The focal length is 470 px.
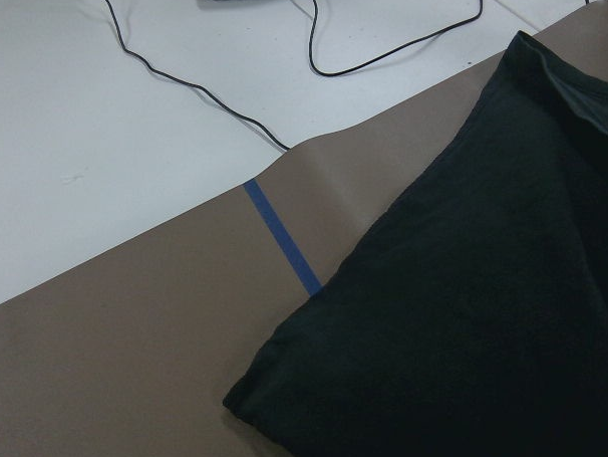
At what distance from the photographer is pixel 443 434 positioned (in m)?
0.25

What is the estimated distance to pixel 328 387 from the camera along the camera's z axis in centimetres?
26.3

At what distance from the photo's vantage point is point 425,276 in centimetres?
29.3

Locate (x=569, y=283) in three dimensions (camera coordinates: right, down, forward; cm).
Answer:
(16.4, 3.4, 28.7)

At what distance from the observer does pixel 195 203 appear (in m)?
0.49

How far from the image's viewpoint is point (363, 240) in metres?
0.31

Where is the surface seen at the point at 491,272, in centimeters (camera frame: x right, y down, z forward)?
(11.8, 2.8, 29.3)

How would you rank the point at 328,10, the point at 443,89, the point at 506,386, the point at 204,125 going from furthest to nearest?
the point at 328,10
the point at 204,125
the point at 443,89
the point at 506,386

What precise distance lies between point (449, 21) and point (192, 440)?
55.6 cm

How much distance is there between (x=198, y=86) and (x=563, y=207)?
436 millimetres

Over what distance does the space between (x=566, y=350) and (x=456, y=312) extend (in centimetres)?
6.4

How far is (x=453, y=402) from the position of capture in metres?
0.25

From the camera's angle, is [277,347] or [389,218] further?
[389,218]

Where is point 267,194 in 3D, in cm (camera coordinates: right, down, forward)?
(-2.7, -2.6, 35.1)

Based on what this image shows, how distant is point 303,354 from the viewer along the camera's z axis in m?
0.27

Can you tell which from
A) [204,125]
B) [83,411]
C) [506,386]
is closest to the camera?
[506,386]

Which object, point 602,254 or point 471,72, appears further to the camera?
point 471,72

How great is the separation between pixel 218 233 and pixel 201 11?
0.45 metres

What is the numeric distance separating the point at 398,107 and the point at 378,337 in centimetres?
19.7

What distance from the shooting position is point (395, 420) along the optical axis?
0.25 m

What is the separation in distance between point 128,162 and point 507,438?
0.46 metres

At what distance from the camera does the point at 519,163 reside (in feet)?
1.08

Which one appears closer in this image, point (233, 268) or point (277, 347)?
point (277, 347)
